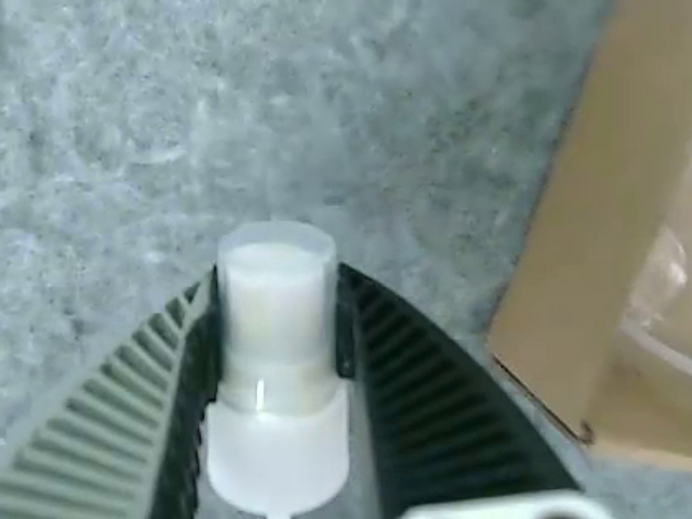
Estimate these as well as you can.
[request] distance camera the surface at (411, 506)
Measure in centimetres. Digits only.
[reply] 8.4
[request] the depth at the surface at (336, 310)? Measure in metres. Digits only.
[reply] 0.131
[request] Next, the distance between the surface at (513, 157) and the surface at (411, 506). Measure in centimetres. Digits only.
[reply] 12.5
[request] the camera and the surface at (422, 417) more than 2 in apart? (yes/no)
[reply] Yes
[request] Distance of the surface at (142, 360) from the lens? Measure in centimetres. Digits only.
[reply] 10.8
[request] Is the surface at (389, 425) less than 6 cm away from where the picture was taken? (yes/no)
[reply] No
